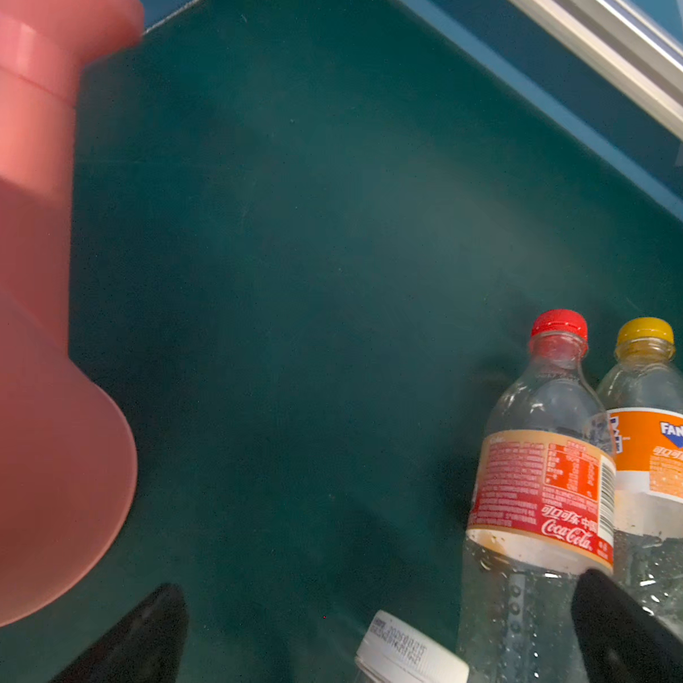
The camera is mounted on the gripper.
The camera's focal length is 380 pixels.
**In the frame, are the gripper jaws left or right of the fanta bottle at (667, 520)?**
left

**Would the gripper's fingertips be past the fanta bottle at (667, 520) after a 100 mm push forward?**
yes

